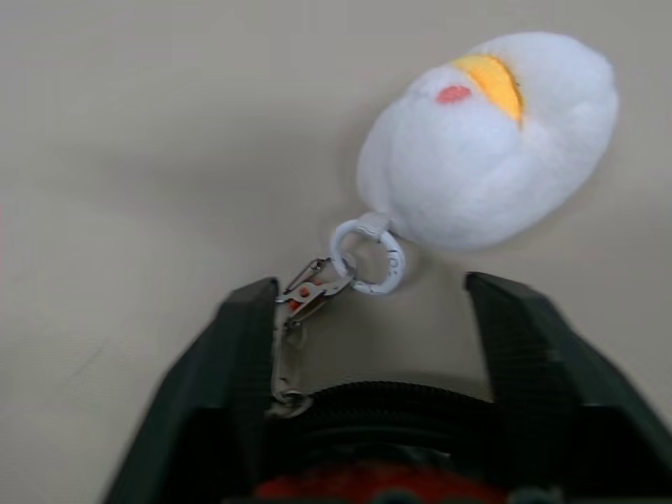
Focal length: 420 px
- breadth of the white charm: 6.1 centimetres
- the white charm depth estimate: 8.7 centimetres
